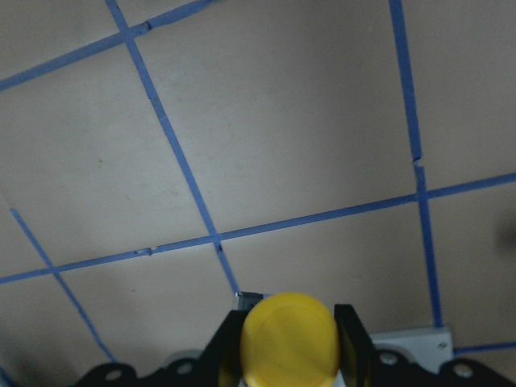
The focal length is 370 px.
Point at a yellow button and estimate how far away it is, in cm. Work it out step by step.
Position in the image: (289, 343)
Opposite edges: (241, 339), (338, 339)
Size in pixels = 338 - 241 = 97 px
Real size ~ 3.7 cm
Distance from the camera = focal length * real size / size in pixels = 370 * 3.7 / 97 = 14.1 cm
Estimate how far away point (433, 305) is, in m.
0.463
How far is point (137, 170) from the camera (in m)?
0.426
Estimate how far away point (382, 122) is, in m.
0.363
